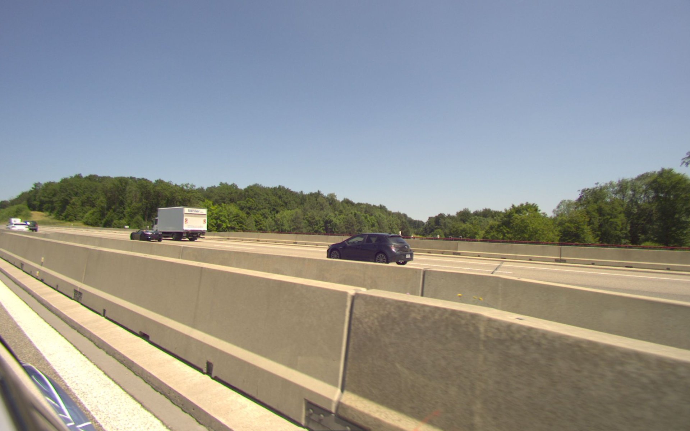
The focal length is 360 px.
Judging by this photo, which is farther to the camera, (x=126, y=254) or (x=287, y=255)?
(x=287, y=255)

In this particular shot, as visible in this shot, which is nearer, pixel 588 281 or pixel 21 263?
pixel 21 263

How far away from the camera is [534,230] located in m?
50.9

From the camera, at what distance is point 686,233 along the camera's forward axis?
233 feet

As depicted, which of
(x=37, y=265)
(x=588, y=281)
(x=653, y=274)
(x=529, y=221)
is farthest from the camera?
(x=529, y=221)

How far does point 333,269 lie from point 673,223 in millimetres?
88565

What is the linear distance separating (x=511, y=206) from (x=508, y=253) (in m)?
46.4

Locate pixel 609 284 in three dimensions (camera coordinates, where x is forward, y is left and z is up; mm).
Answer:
(12232, -9210, -2336)

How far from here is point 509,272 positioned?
1559cm

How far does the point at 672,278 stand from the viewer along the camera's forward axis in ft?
49.5

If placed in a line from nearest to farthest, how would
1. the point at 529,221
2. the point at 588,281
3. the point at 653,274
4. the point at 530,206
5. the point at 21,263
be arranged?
the point at 21,263, the point at 588,281, the point at 653,274, the point at 529,221, the point at 530,206

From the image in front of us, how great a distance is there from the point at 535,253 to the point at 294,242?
68.8 ft

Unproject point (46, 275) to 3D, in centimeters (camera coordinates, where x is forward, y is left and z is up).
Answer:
(767, 626, -128)

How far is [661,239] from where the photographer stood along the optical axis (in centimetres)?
7395

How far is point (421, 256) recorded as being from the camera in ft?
45.6

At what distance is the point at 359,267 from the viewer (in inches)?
603

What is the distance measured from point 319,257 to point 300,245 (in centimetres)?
1404

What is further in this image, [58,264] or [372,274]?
[372,274]

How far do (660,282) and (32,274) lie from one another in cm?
2045

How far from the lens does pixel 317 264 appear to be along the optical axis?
16.3 m

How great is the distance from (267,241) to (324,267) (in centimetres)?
2379

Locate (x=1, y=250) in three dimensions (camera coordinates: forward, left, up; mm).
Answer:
(13175, 12416, -1296)

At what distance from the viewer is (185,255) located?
7841 millimetres
